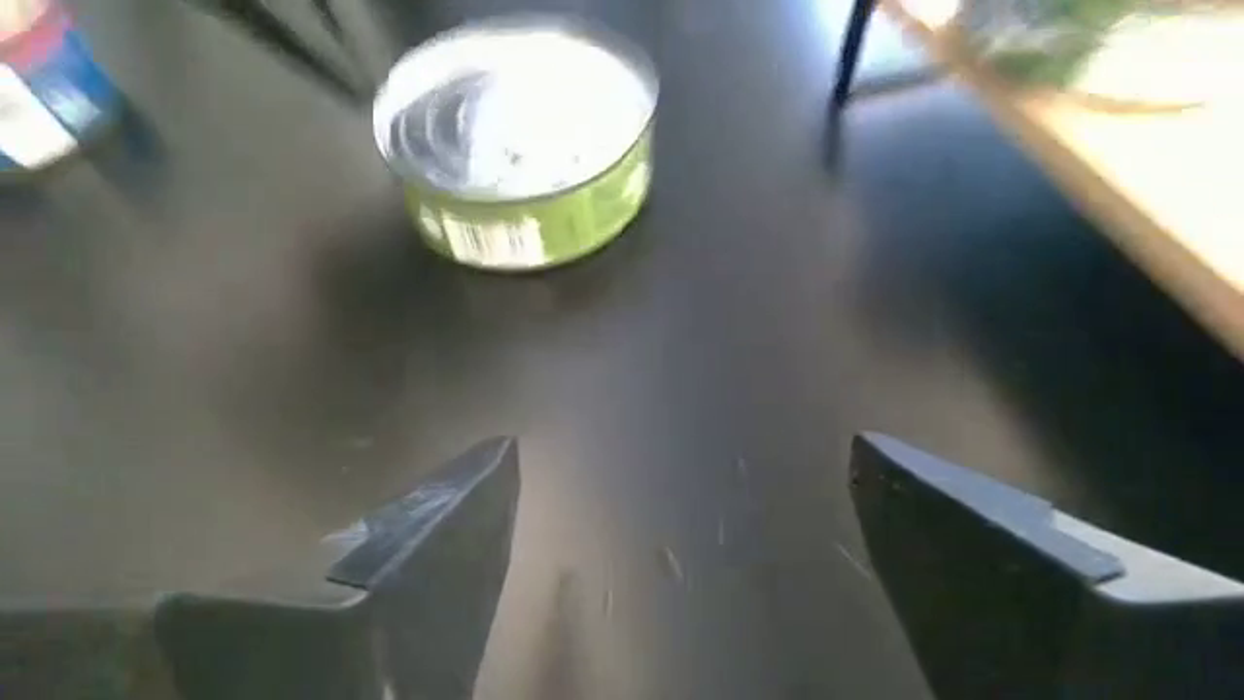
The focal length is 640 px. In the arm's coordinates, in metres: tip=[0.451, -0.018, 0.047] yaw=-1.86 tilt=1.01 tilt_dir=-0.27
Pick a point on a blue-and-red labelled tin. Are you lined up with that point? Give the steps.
Blue-and-red labelled tin: pixel (59, 94)
Spot straight below the gripper: (686, 558)
Error right in the image ≈ -0.220 m
Error up in the image ≈ 0.162 m
Image right, in the arm's axes = (cos(yaw), sin(yaw)) = (cos(-1.86), sin(-1.86)) = (-0.285, -0.958)
Image up, in the arm's axes = (-sin(yaw), cos(yaw)) = (0.958, -0.285)
Move = error right * image right + error up * image up = -0.220 * (-0.285, -0.958) + 0.162 * (0.958, -0.285) = (0.218, 0.165) m
New position = tip + move = (0.451, -0.018) + (0.218, 0.165) = (0.669, 0.147) m
Distance to move = sqrt(0.218^2 + 0.165^2) = 0.273 m
Lined up (within 0.02 m)? 0.273 >= 0.02, so no
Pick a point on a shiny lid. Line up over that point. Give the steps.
Shiny lid: pixel (516, 104)
Spot straight below the gripper: (686, 558)
Error right in the image ≈ -0.049 m
Error up in the image ≈ 0.132 m
Image right, in the arm's axes = (cos(yaw), sin(yaw)) = (cos(-1.86), sin(-1.86)) = (-0.285, -0.958)
Image up, in the arm's axes = (-sin(yaw), cos(yaw)) = (0.958, -0.285)
Move = error right * image right + error up * image up = -0.049 * (-0.285, -0.958) + 0.132 * (0.958, -0.285) = (0.140, 0.009) m
New position = tip + move = (0.451, -0.018) + (0.140, 0.009) = (0.591, -0.009) m
Distance to move = sqrt(0.140^2 + 0.009^2) = 0.140 m
Lined up before the move (within 0.02 m)? 0.140 >= 0.02, so no
